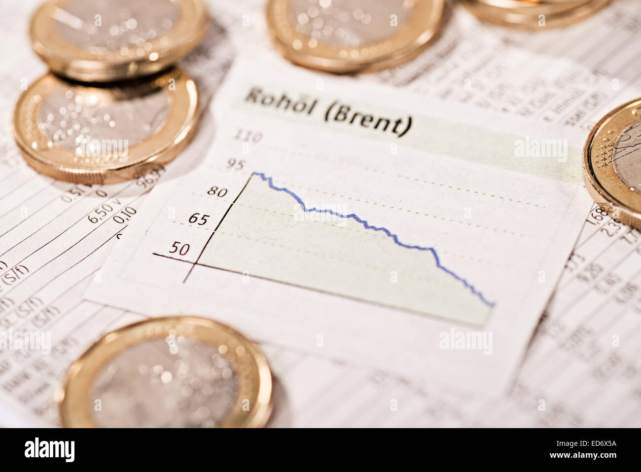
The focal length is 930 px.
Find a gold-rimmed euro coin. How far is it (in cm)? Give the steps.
Position in the image: (168, 378)
Opposite edges: (64, 383), (269, 372)
Size in the image = √((269 - 64)² + (383 - 372)²) = 205 px
True size ≈ 2.3 cm
Depth = focal length × true size / size in the image = 930 × 2.3 / 205 = 10.4 cm
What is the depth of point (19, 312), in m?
0.11
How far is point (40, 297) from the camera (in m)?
0.11
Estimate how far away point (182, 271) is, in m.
0.11
